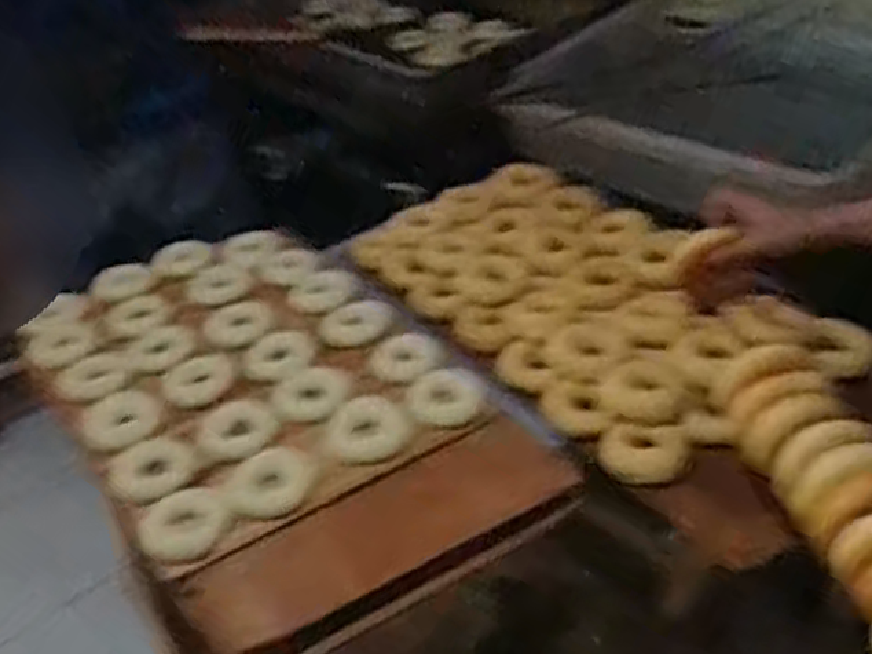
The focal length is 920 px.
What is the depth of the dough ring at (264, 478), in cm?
95.8
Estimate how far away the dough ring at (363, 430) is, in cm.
100.1
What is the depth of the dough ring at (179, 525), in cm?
93.2
